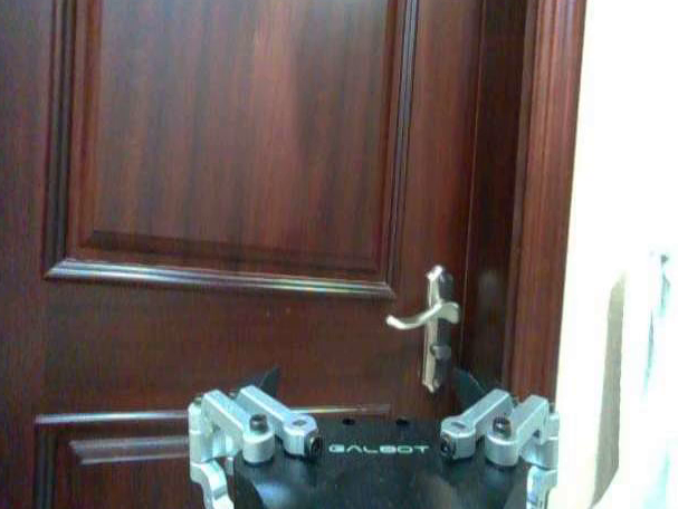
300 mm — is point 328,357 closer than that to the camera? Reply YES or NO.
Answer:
NO
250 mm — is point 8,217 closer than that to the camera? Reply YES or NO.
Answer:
NO
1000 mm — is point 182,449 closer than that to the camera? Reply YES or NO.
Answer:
YES
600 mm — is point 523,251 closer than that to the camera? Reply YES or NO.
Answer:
YES
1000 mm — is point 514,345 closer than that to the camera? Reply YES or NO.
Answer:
YES
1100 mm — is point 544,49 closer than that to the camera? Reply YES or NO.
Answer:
YES
